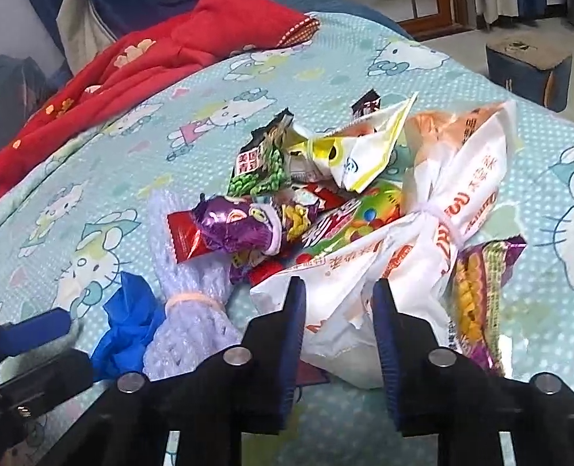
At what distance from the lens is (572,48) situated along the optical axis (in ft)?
3.965

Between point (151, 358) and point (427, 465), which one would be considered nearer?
point (427, 465)

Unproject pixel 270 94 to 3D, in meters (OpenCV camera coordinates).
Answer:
(-0.021, -0.152, 0.368)

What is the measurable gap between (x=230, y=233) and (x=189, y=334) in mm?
48

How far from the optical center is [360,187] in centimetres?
18.1

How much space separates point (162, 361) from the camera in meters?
0.134

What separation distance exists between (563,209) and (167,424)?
217mm

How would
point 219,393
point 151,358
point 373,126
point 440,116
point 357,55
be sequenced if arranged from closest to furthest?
point 219,393 < point 151,358 < point 440,116 < point 373,126 < point 357,55

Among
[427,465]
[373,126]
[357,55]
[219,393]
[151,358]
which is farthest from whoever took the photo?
[357,55]

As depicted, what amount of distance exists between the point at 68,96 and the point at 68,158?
177mm

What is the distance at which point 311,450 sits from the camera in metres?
0.127

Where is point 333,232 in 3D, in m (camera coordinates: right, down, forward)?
(0.023, 0.000, 0.176)

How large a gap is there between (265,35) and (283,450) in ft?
1.604

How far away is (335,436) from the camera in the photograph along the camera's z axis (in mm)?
128

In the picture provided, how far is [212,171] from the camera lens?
295 millimetres

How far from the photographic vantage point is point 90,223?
30.8 centimetres

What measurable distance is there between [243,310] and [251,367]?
0.112 m

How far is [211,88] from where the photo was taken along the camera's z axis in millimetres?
445

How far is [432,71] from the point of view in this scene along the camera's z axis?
11.71 inches

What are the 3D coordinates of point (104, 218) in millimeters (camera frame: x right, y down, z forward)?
(-172, -10, 301)

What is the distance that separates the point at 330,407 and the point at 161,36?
2.089 feet

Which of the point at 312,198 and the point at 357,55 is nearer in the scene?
the point at 312,198

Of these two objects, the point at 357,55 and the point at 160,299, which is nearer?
the point at 160,299
